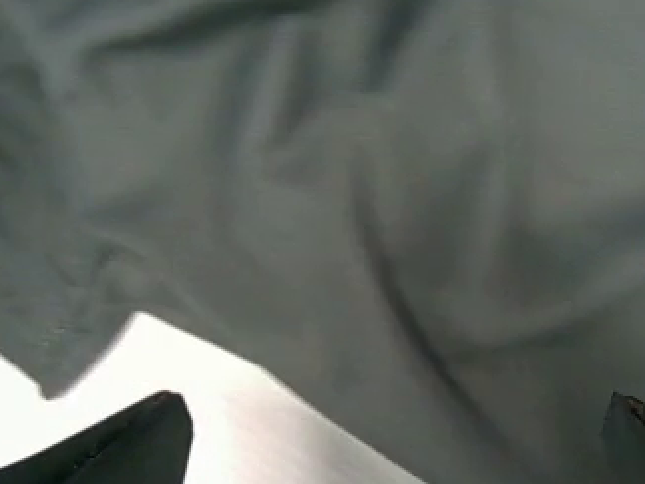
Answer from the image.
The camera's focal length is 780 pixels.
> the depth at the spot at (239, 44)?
21 centimetres, roughly.
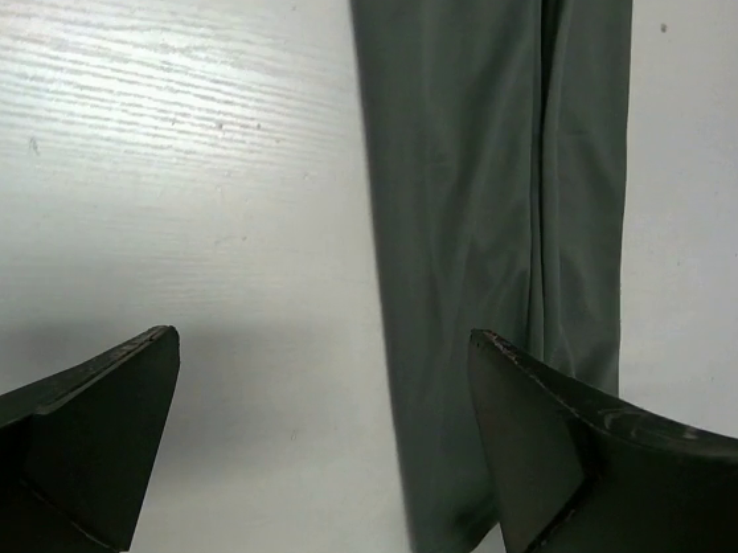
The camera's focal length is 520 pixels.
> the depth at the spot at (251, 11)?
24 centimetres, roughly.
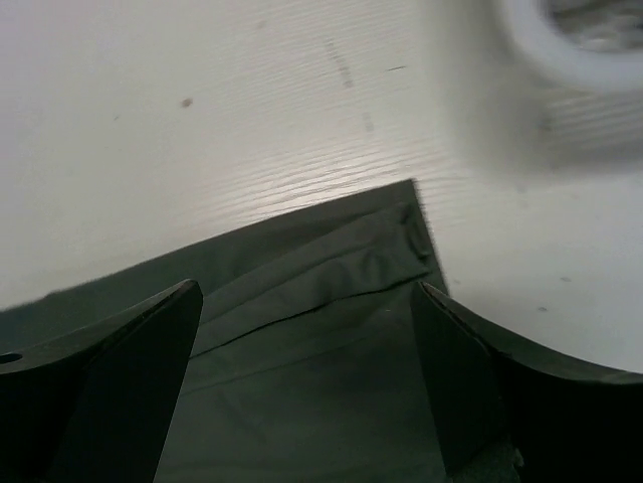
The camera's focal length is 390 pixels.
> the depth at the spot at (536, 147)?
23 centimetres, roughly.
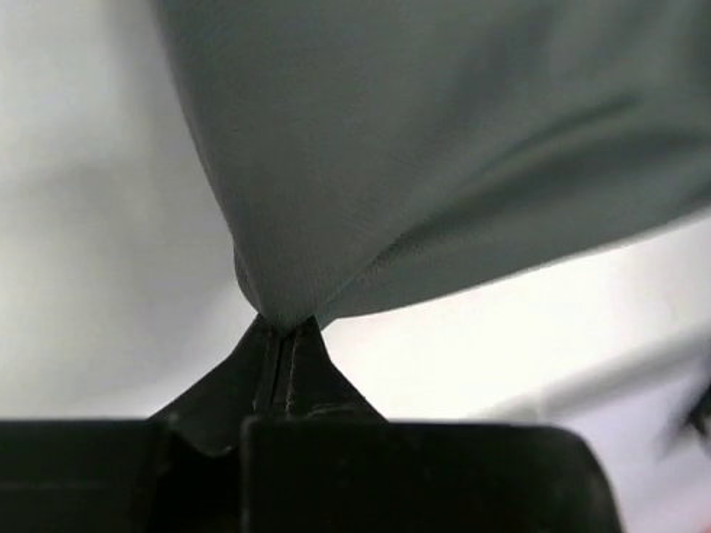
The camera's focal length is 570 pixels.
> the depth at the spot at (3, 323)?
17 centimetres, roughly.
